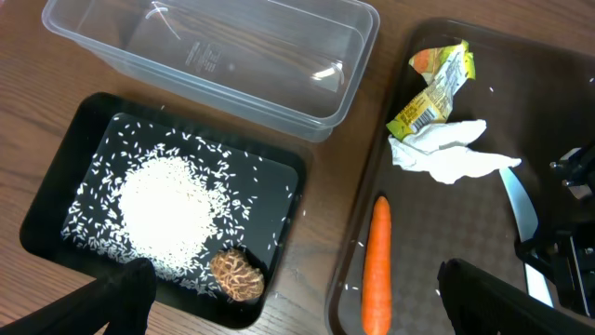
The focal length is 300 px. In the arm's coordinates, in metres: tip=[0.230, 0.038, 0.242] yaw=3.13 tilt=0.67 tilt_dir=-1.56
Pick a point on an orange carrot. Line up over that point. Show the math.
Orange carrot: at (376, 301)
Spot straight below the gripper: (301, 244)
Offset right in the picture ≈ 0.077 m
Offset up in the picture ≈ -0.053 m
Picture right, in the arm's axes = (cos(yaw), sin(yaw)) = (cos(3.13), sin(3.13)) = (-1.000, 0.012)
Picture up, in the arm's axes = (-sin(yaw), cos(yaw)) = (-0.012, -1.000)
Move = offset right × picture right + offset up × picture up = 0.077 × (-1.000, 0.012) + (-0.053) × (-0.012, -1.000) = (-0.076, 0.054) m
Target = tip + move = (0.230, 0.038) + (-0.076, 0.054) = (0.154, 0.092) m
Distance to move = √((-0.076)² + 0.054²) = 0.093 m
Lined up already (within 0.02 m)? 0.093 ≥ 0.02, so no
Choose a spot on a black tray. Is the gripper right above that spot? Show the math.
Black tray: at (236, 315)
Spot straight below the gripper: (301, 244)
Offset right in the picture ≈ -0.067 m
Offset up in the picture ≈ -0.075 m
Picture right, in the arm's axes = (cos(yaw), sin(yaw)) = (cos(3.13), sin(3.13)) = (-1.000, 0.012)
Picture up, in the arm's axes = (-sin(yaw), cos(yaw)) = (-0.012, -1.000)
Move = offset right × picture right + offset up × picture up = -0.067 × (-1.000, 0.012) + (-0.075) × (-0.012, -1.000) = (0.068, 0.074) m
Target = tip + move = (0.230, 0.038) + (0.068, 0.074) = (0.298, 0.112) m
Distance to move = √(0.068² + 0.074²) = 0.100 m
Lined up (within 0.02 m)? 0.100 ≥ 0.02, so no
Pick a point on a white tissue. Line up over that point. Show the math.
White tissue: at (432, 152)
Spot straight below the gripper: (301, 244)
Offset right in the picture ≈ 0.142 m
Offset up in the picture ≈ 0.101 m
Picture right, in the arm's axes = (cos(yaw), sin(yaw)) = (cos(3.13), sin(3.13)) = (-1.000, 0.012)
Picture up, in the arm's axes = (-sin(yaw), cos(yaw)) = (-0.012, -1.000)
Move = offset right × picture right + offset up × picture up = 0.142 × (-1.000, 0.012) + 0.101 × (-0.012, -1.000) = (-0.143, -0.099) m
Target = tip + move = (0.230, 0.038) + (-0.143, -0.099) = (0.087, -0.061) m
Distance to move = √((-0.143)² + (-0.099)²) = 0.174 m
Lined up already (within 0.02 m)? 0.174 ≥ 0.02, so no
